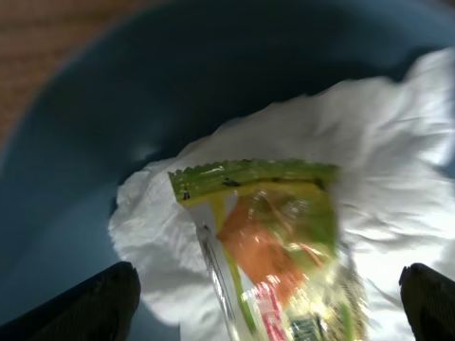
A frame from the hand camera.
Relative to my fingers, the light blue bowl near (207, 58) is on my left.
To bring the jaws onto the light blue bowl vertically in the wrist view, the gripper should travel 2.4 inches up.
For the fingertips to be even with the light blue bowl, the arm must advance 1.6 inches.
